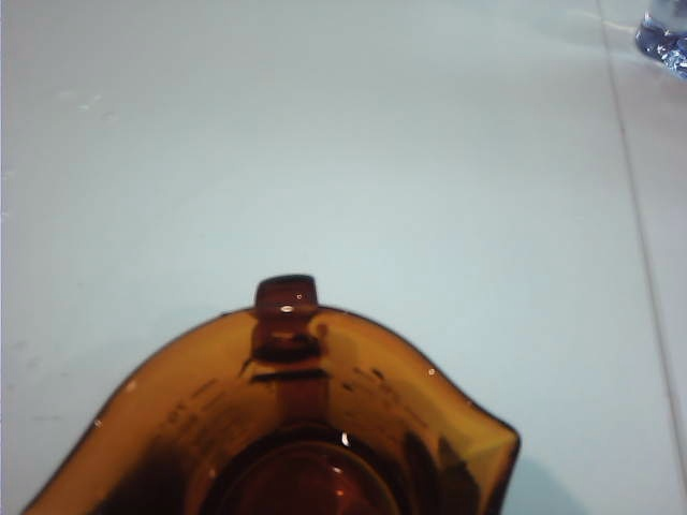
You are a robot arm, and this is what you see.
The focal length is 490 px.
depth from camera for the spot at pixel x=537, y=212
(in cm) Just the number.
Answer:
18.1
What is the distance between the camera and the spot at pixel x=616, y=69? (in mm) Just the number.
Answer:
235
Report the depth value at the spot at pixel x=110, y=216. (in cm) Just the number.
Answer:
17.5
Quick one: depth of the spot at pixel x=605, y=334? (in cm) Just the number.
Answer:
15.2
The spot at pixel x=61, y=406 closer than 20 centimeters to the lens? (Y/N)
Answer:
Y
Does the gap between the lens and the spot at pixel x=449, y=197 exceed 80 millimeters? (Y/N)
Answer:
Y
